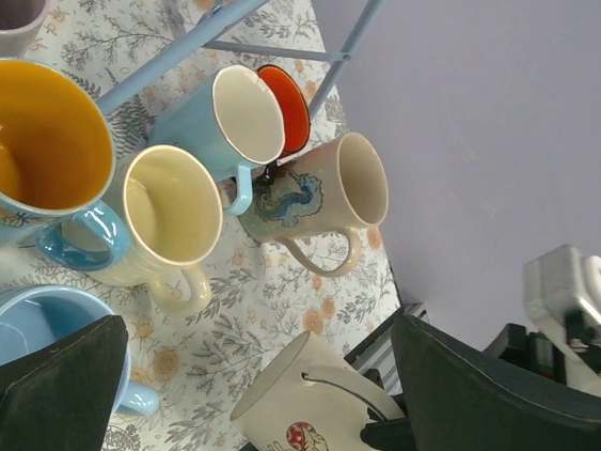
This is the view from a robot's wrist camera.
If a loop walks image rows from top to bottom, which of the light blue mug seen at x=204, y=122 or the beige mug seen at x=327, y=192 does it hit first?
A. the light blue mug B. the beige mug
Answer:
A.
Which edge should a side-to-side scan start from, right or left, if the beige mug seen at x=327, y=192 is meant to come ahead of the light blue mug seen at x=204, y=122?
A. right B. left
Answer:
A.
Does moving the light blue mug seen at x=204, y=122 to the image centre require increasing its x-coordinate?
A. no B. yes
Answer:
B.
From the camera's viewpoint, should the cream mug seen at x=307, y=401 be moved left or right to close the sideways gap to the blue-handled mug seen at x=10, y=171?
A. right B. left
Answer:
B.
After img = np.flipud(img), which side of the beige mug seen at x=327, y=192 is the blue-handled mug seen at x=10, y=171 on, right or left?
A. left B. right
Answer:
A.
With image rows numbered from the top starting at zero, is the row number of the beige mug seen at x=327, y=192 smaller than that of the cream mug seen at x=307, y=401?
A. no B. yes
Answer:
B.
